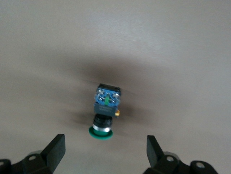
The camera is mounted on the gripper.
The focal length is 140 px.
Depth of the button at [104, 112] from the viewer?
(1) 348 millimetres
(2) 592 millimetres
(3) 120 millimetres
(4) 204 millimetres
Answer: 4
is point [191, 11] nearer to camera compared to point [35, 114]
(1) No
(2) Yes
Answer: 2
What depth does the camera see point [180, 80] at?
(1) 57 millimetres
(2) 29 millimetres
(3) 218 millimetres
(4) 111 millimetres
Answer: 3
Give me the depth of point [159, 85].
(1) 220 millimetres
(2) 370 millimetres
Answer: 1
